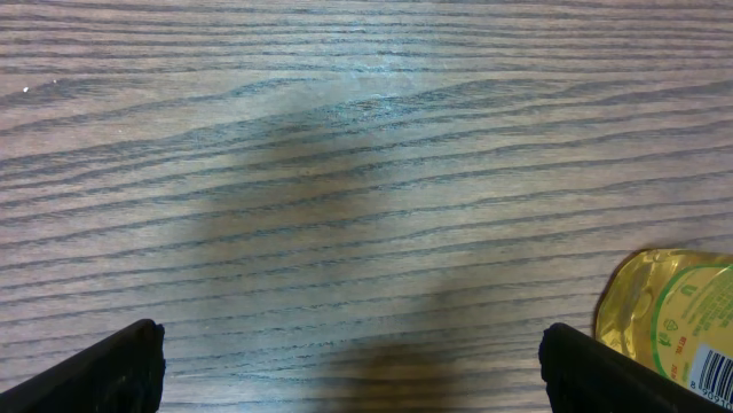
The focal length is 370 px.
With 0.091 meters more along my pointing direction, would I still be short of the bottle?
[A] Yes
[B] No
Answer: [B]
the depth at the small barcode?
[A] 0.118 meters
[B] 0.077 meters
[C] 0.051 meters
Answer: [A]
How far to the side of the end effector does the small barcode lie?
[A] 0.112 meters to the left
[B] 0.112 meters to the right
Answer: [B]
Is the bottle right of the gripper or left of it?
[A] right
[B] left
Answer: [A]
Up or down, and how much, to bring the fingers in line with the small barcode in the wrist camera picture?
[A] 0.027 meters down
[B] 0.027 meters up
Answer: [A]
